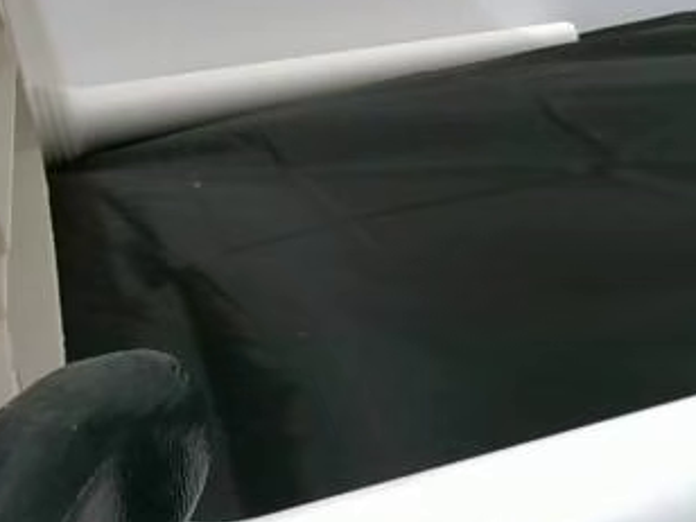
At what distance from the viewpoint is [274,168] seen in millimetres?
468

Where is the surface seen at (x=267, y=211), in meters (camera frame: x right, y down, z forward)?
(-0.035, -0.021, 0.409)

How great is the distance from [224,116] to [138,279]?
28.7cm

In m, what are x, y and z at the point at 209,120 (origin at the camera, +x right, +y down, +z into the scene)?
(-0.093, -0.092, 0.625)

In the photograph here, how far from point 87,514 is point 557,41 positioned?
0.674 m

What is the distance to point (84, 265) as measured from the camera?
15.14 inches

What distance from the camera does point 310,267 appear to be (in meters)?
0.343

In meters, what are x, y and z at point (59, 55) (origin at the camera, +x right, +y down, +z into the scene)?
(-0.188, -0.133, 0.617)

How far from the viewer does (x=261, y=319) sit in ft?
1.011

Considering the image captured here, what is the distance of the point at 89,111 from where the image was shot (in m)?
0.597

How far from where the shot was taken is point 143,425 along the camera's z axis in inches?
3.22

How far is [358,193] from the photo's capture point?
1.342ft

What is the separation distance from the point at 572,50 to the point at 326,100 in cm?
19.1

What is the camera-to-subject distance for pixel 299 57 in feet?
2.172

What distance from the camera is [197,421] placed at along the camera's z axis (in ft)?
0.318

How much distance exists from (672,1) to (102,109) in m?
0.455

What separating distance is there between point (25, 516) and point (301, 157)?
1.371 ft

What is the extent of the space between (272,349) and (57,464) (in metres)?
0.214
